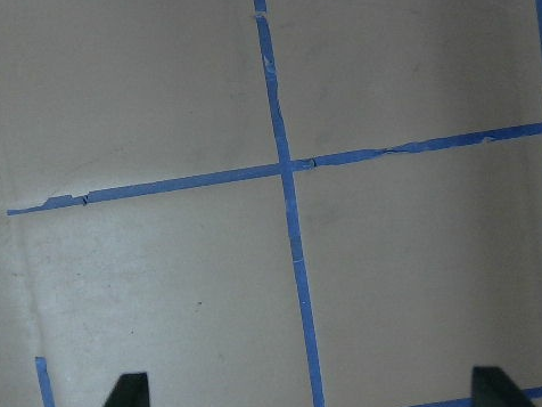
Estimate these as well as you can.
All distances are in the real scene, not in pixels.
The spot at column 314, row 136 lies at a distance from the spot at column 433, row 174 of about 11 centimeters.
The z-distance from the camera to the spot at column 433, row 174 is 47 centimeters.
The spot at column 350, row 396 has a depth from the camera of 49 centimeters.
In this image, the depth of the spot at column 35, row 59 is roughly 45 centimeters.
